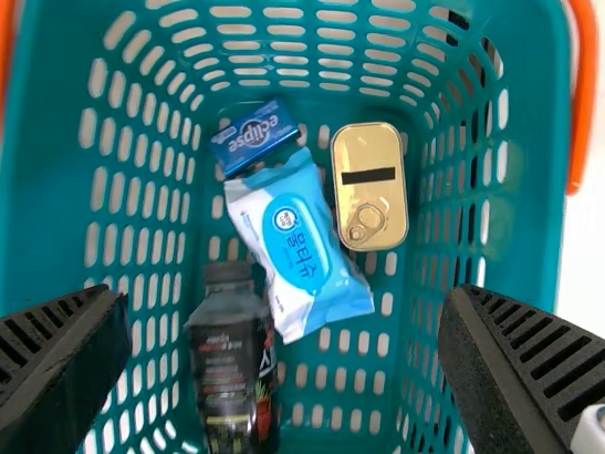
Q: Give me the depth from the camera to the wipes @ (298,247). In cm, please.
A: 33.7cm.
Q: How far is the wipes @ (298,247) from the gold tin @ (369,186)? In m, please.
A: 0.075m.
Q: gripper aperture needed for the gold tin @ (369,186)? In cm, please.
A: 5.6cm.
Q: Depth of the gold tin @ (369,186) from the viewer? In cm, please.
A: 34.4cm.
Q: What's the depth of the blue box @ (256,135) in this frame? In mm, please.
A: 371mm.
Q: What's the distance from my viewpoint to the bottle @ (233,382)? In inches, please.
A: 13.1in.
